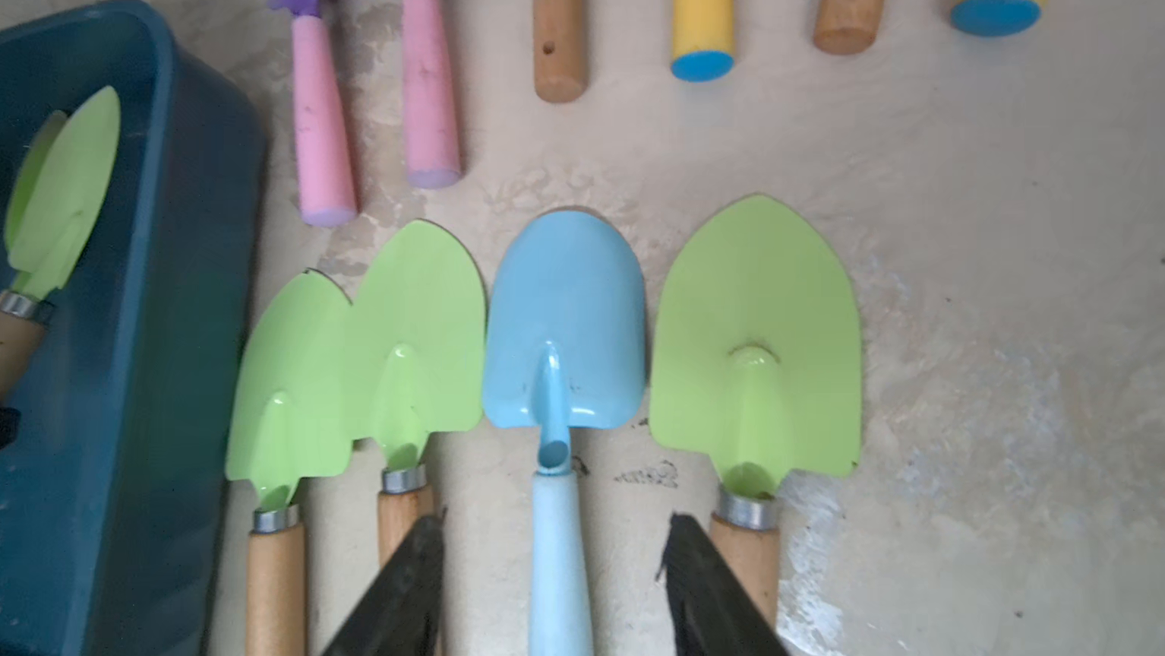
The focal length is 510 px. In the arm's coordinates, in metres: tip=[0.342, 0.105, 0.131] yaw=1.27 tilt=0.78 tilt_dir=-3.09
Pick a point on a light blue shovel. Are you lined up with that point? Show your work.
Light blue shovel: pixel (563, 324)
Spot straight below the gripper: (654, 477)
Offset right in the image ≈ -0.030 m
Offset up in the image ≈ 0.055 m
Image right, in the arm's axes = (cos(yaw), sin(yaw)) = (cos(1.27), sin(1.27)) = (0.296, 0.955)
Image up, in the arm's axes = (-sin(yaw), cos(yaw)) = (-0.955, 0.296)
Move = offset right × image right + offset up × image up = -0.030 × (0.296, 0.955) + 0.055 × (-0.955, 0.296) = (-0.061, -0.012) m
Target = tip + move = (0.342, 0.105) + (-0.061, -0.012) = (0.281, 0.093) m
Length of the move = √((-0.061)² + (-0.012)²) = 0.062 m
Lined up (within 0.02 m)? 0.062 ≥ 0.02, so no
